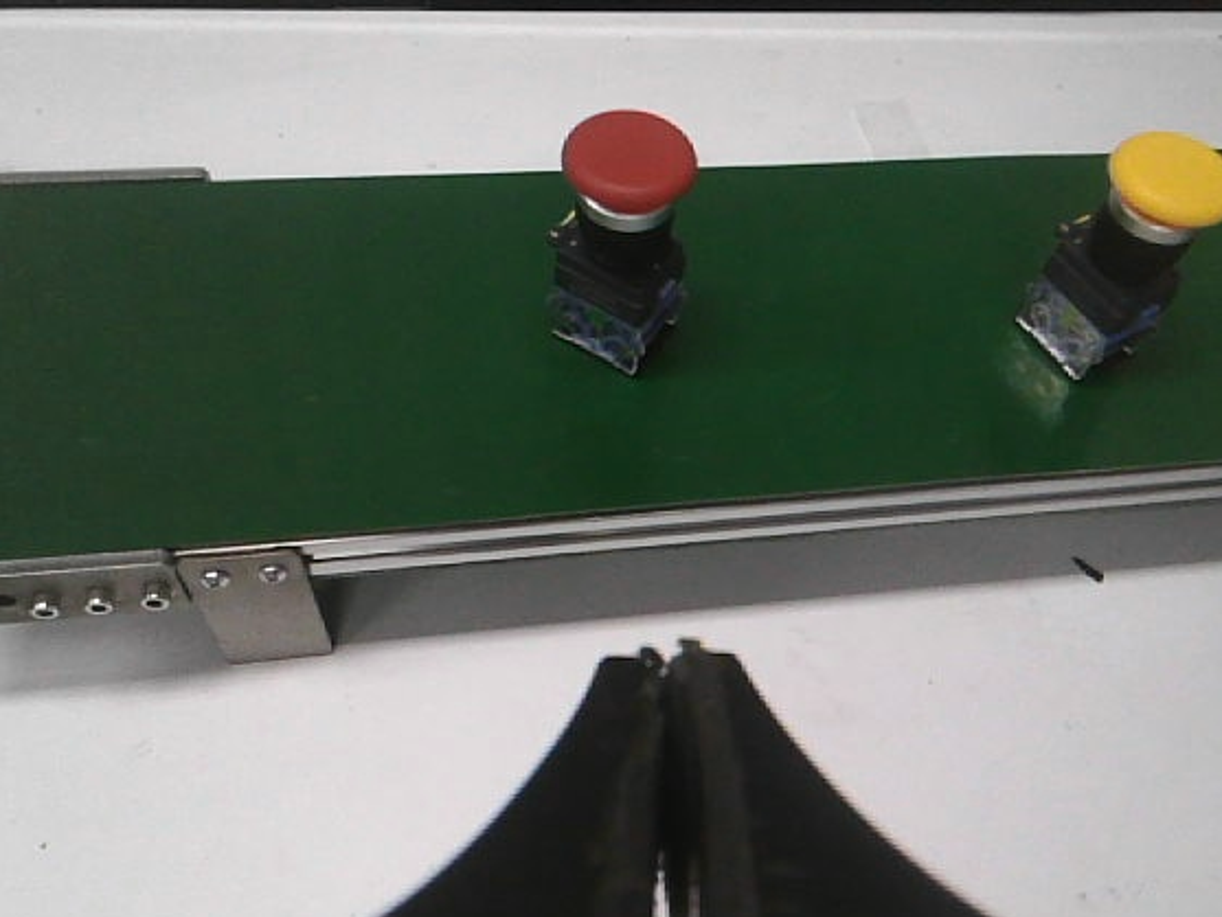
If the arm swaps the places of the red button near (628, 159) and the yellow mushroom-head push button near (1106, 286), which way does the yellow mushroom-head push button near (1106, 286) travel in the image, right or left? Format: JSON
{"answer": "left"}

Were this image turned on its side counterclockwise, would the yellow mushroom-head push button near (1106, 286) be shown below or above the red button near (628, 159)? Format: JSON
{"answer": "above"}

